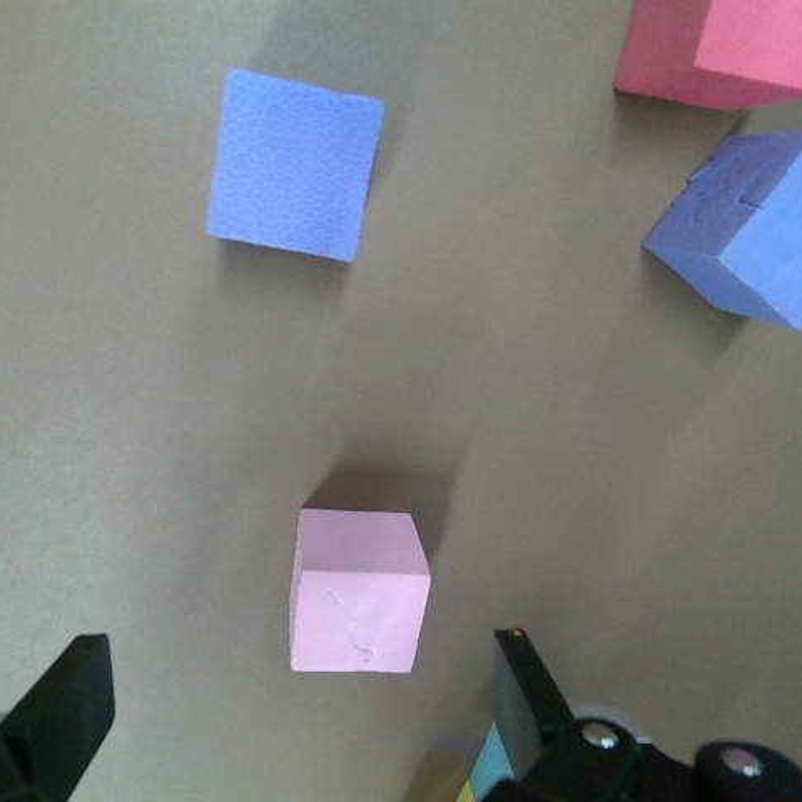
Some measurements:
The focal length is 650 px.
Is the pink block left or right of the robot hand?
Right.

The pink block: still ahead of the fingertips after they advance 7.1 centimeters in the direction they face? Reply YES or NO.
YES.

